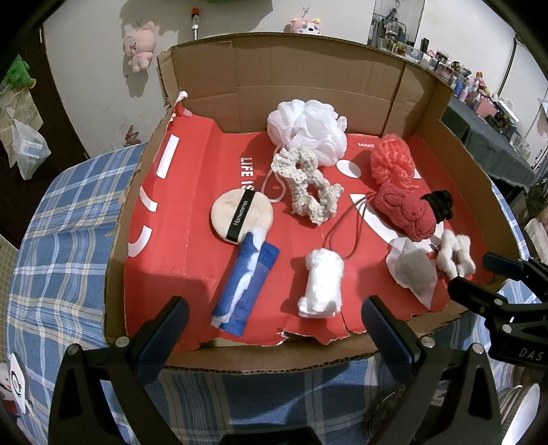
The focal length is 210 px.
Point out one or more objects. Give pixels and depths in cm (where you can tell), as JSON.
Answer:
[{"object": "wall", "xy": [102, 57]}, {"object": "round puff", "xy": [241, 215], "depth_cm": 17.3}, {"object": "white mesh pouf", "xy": [306, 129]}, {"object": "cream crochet scrunchie", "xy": [307, 191]}, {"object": "white cotton roll", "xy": [322, 285], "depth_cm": 13.5}, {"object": "shallow cardboard box", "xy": [307, 92], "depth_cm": 20.9}]

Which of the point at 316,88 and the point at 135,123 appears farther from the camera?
the point at 135,123

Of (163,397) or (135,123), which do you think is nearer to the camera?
(163,397)

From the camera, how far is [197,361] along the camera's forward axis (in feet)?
0.34

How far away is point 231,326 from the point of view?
12.5cm

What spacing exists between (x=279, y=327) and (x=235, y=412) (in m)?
0.07

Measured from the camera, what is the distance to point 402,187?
0.19 metres

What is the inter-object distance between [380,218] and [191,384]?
22.0cm

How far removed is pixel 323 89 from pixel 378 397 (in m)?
0.32

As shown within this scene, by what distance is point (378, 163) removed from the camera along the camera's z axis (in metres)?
0.20

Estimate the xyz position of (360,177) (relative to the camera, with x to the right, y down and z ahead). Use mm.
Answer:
(99, -70, 221)

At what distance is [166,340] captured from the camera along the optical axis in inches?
3.02

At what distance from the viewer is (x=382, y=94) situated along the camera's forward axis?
0.671 ft

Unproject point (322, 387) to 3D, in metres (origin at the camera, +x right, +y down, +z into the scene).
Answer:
(0.034, 0.106, 0.119)

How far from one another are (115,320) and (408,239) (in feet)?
0.79

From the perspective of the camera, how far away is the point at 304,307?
0.428 feet

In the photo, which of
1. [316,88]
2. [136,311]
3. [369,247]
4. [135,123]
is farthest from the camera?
[135,123]

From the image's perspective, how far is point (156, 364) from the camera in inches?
2.54
